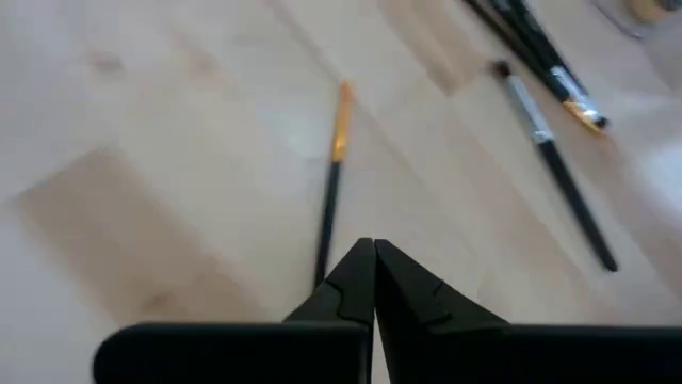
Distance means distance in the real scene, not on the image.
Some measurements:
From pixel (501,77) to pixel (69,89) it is 203 mm.
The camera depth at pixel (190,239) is 134 mm.
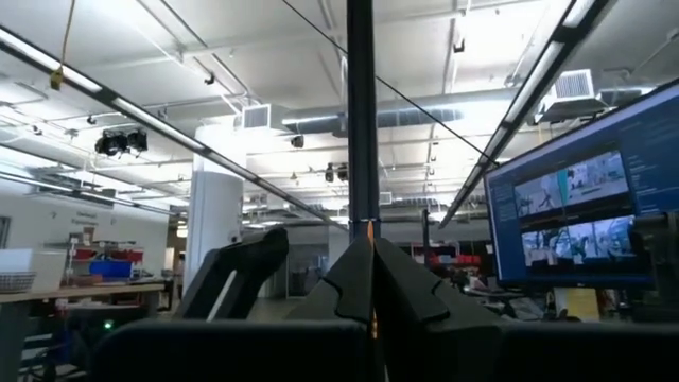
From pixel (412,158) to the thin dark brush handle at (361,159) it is 5026 mm.
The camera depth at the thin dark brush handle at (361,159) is 463 mm.
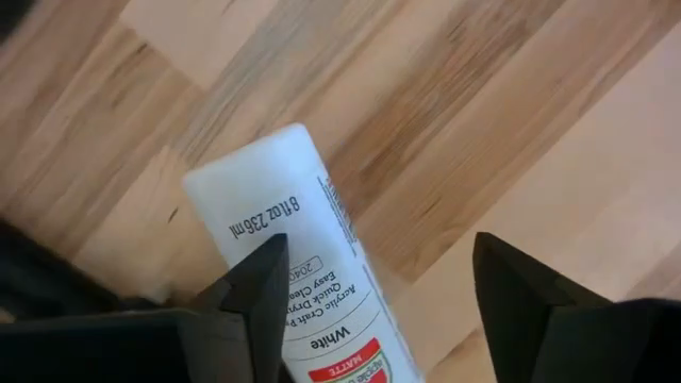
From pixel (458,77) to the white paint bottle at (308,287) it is 103 mm.
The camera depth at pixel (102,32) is 130 mm.
